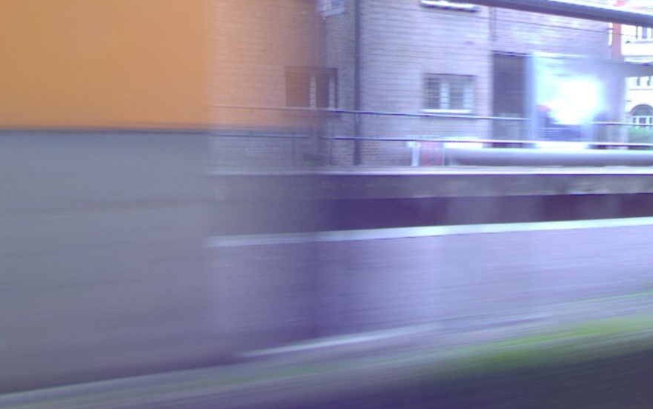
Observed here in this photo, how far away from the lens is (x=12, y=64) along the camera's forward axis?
4.52 ft

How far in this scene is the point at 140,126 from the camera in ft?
4.79

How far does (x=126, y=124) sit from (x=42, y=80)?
0.16 meters

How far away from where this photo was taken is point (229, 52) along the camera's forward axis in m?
1.66

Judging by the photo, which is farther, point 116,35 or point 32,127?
point 32,127

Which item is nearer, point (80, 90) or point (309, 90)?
point (80, 90)

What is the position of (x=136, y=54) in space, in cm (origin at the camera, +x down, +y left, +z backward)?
(-30, 39, -160)

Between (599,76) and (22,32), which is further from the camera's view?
(599,76)

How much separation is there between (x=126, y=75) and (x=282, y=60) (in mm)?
415

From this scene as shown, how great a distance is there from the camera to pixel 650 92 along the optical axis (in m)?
53.2

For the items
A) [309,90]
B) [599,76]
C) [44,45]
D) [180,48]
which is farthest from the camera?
[599,76]

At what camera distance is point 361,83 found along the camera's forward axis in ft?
5.94

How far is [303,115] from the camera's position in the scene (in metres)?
1.67

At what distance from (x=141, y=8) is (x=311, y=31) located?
411 millimetres

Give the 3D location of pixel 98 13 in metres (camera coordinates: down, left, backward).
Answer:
(-0.34, 0.41, -1.41)

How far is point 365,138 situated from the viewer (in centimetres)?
183

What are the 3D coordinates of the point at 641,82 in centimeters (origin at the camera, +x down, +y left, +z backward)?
(-910, -2445, -5357)

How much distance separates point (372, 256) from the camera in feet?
10.9

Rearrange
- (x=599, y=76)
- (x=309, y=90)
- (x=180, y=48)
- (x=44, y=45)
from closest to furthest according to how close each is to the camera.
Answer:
(x=44, y=45) < (x=180, y=48) < (x=309, y=90) < (x=599, y=76)

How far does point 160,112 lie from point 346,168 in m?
0.44

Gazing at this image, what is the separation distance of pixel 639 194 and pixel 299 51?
13078 mm

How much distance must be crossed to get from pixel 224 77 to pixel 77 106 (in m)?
0.28

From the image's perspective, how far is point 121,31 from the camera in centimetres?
138
